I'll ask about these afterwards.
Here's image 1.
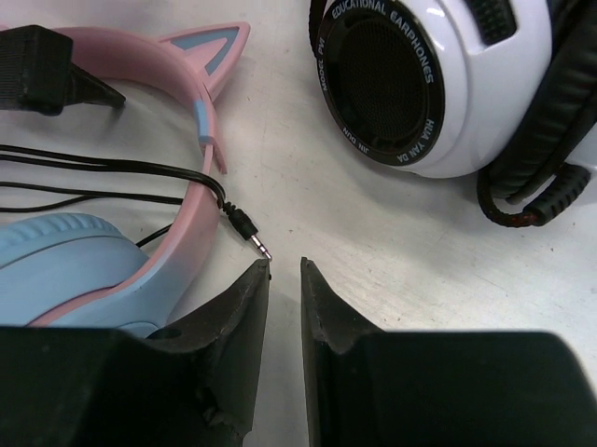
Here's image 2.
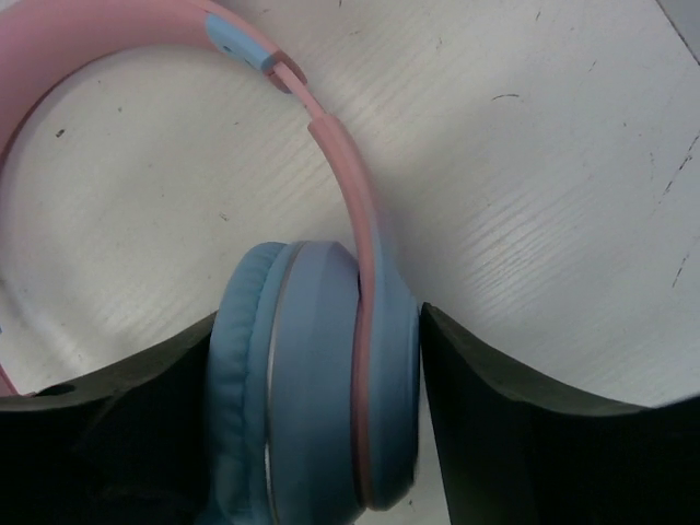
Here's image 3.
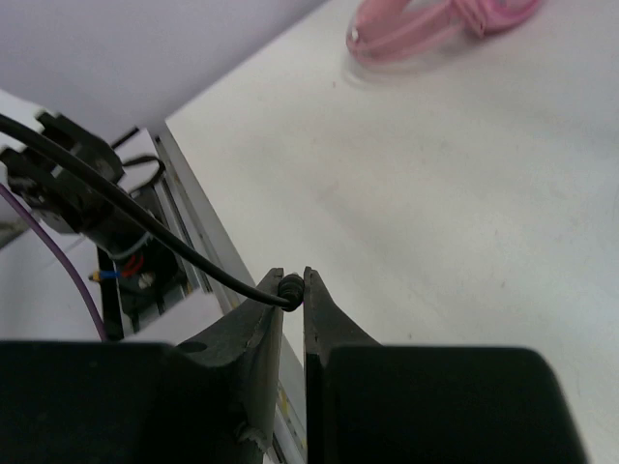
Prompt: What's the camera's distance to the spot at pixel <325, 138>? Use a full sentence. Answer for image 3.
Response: The scene depth at the spot at pixel <325, 138> is 433 mm.

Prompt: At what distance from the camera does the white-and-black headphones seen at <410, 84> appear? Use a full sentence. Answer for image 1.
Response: Relative to the camera, the white-and-black headphones seen at <410, 84> sit at a depth of 124 mm.

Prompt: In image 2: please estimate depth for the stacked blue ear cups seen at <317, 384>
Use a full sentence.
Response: The stacked blue ear cups seen at <317, 384> lie at roughly 100 mm from the camera.

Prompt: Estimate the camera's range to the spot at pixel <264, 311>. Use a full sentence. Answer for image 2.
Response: The spot at pixel <264, 311> lies at roughly 108 mm from the camera.

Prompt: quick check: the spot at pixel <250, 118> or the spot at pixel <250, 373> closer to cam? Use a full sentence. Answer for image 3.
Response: Depth-wise, of the spot at pixel <250, 118> and the spot at pixel <250, 373>, the nearer is the spot at pixel <250, 373>.

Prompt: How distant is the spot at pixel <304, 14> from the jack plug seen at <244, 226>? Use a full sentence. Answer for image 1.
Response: The straight-line distance between the jack plug seen at <244, 226> and the spot at pixel <304, 14> is 141 mm.

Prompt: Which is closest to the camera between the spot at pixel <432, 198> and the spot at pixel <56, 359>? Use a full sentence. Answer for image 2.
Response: Of the spot at pixel <56, 359> and the spot at pixel <432, 198>, the one nearer the lens is the spot at pixel <432, 198>.

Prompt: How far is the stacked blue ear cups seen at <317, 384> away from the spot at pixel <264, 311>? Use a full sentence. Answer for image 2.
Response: The segment joining the stacked blue ear cups seen at <317, 384> and the spot at pixel <264, 311> has a length of 23 mm.

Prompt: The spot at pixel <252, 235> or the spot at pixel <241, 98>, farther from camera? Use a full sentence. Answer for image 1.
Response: Looking at the spot at pixel <252, 235> and the spot at pixel <241, 98>, the one further back is the spot at pixel <241, 98>.

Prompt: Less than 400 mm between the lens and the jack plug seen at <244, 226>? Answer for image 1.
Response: yep

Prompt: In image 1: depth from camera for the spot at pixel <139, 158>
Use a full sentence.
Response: From the lens, the spot at pixel <139, 158> is about 197 mm away.

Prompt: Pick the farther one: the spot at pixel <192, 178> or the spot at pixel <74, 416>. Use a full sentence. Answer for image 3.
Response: Between the spot at pixel <192, 178> and the spot at pixel <74, 416>, the object deeper in the scene is the spot at pixel <192, 178>.

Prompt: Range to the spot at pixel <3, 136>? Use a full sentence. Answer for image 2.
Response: From the lens, the spot at pixel <3, 136> is about 164 mm away.

